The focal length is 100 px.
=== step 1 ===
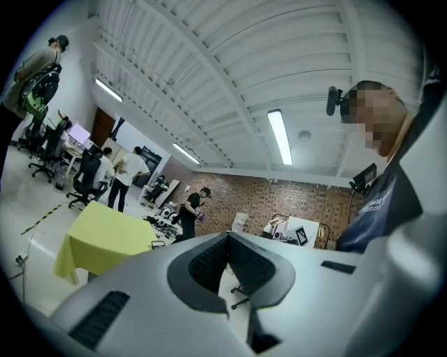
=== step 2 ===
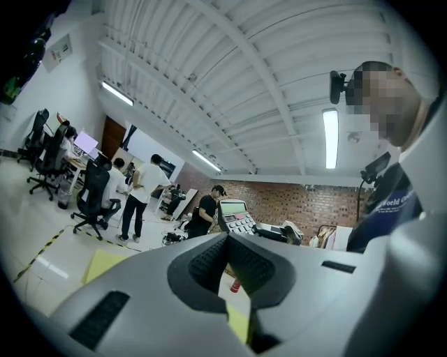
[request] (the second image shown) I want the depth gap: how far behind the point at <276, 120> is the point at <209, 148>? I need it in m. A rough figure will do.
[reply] 1.7 meters
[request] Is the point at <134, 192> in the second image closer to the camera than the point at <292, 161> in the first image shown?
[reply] yes
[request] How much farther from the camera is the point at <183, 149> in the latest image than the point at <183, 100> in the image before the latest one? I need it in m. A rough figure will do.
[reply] 1.8 meters
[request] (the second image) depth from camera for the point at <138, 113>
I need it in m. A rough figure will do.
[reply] 2.6 meters
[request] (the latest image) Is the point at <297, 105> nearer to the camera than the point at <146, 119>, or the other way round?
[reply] the point at <297, 105>
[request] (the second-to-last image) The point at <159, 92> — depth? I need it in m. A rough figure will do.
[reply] 1.8 meters
